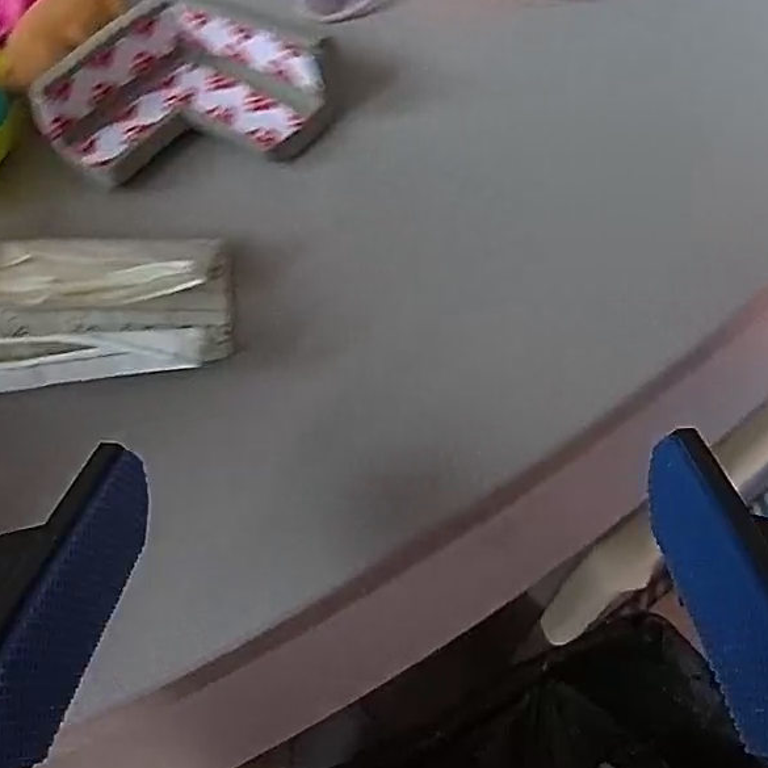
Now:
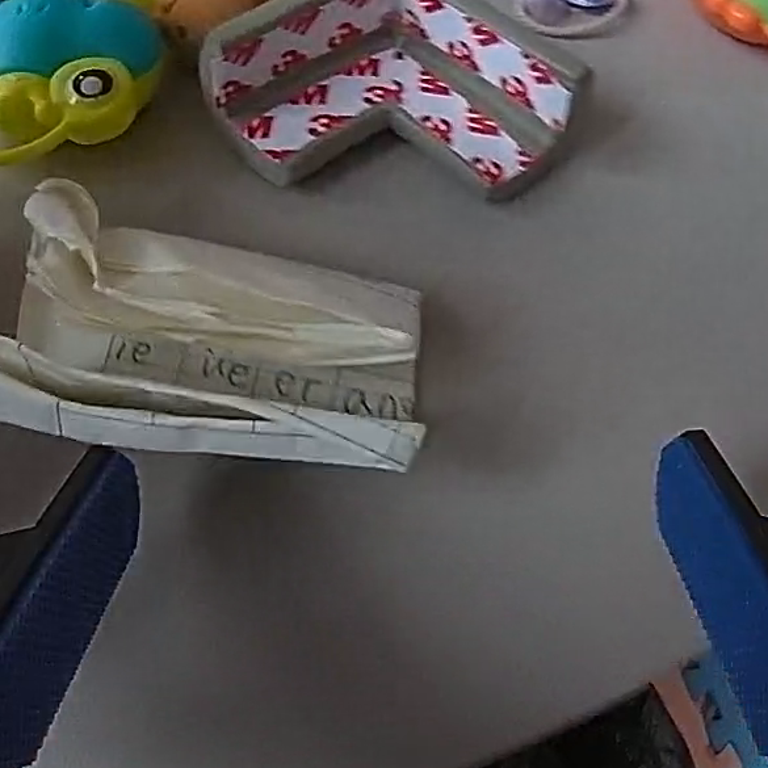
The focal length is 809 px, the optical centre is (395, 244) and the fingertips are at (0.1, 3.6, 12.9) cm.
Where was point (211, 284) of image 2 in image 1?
[52, 261]
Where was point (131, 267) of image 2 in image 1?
out of view
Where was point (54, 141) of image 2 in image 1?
out of view
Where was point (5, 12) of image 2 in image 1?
out of view
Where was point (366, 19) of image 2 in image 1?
[157, 45]
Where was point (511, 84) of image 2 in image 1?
[272, 66]
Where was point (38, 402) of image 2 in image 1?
out of view
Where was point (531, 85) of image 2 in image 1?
[286, 63]
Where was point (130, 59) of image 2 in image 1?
out of view
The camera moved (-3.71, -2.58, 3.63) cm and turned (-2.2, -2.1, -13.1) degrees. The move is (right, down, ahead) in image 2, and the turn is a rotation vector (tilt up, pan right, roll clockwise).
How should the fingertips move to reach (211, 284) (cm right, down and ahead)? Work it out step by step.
Match in image 1: (52, 261)
Lens distortion: significant, but it mostly cancels in the depth
With the camera's turn undone = (52, 261) rotated by (2.2, 2.1, 13.1) degrees = (94, 156)
Shift in y = 156 - 284 = -128 px
Pixels from centre = 156 - 244 = -88 px
Depth = (focal length * move down - pixels from centre * move ahead) / shift = (809 * (-2.58) - (-88) * 3.63) / (-128) = (-2087.22 - (-319.44)) / (-128) = -1767.78 / (-128) = 13.8 cm
Right of the camera = (x - centre x) * depth / focal length = (211 - 395) * 13.8 / 809 = -3.1 cm
Down from the camera = (y - centre y) * depth / focal length = (284 - 244) * 13.8 / 809 = 0.7 cm
From the fingertips = (right, down, depth) - fingertips = (-3.1, 0.7, 13.8) - (0.1, 3.6, 12.9) = (-3.2, -2.9, 0.9) cm
Would closing now pinch that exact spot? no
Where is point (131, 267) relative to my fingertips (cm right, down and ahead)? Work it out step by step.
Match in image 1: out of view, so can't triangulate
Estimated depth: about 13.0 cm
Right of the camera: about -4.4 cm
Down from the camera: about 0.4 cm
From the fingertips = (right, down, depth) - fingertips = (-4.4, 0.4, 13.0) - (0.1, 3.6, 12.9) = (-4.5, -3.2, 0.1) cm
Would closing now pinch that exact spot? no
